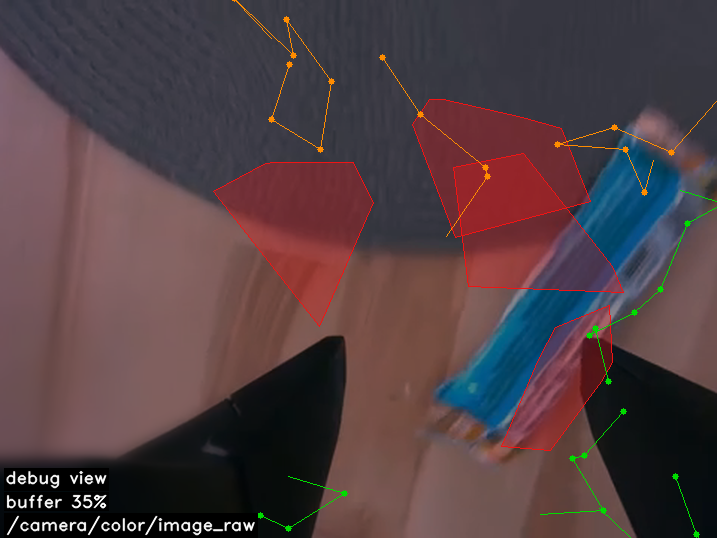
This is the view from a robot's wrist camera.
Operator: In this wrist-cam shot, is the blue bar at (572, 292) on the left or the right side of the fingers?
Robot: Right.
